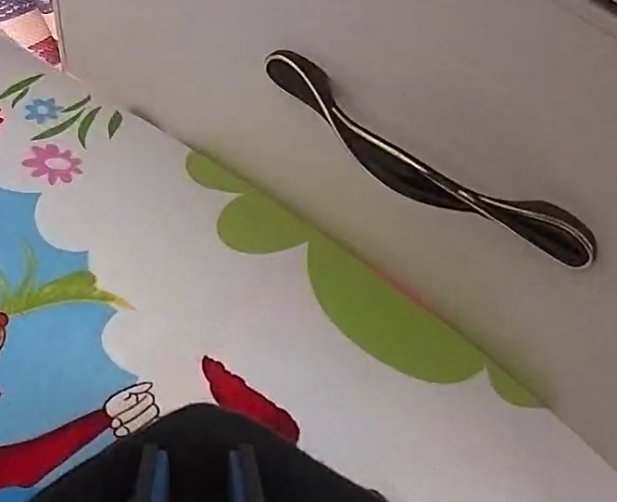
Point (144, 134) vs point (218, 320), which is nearer the lens? Use a full sentence.
Out of point (144, 134) and point (218, 320), closest to the camera is point (218, 320).
Checking: how far is point (264, 171) from my camera right now? Roughly is fine. Use a full sentence.
The depth at point (264, 171) is 24 centimetres.
How far into the scene is point (44, 57), counting from the camera? Roughly is fine. Use a full sentence.
The range from the camera to point (44, 57) is 33 centimetres.
Can you tell if point (534, 487) is closer to the camera than point (354, 258)? Return a boolean.
true
Depth of point (485, 227) from the viewer? Roughly is fine. Use a full sentence.
Looking through the camera, point (485, 227) is about 19 centimetres away.
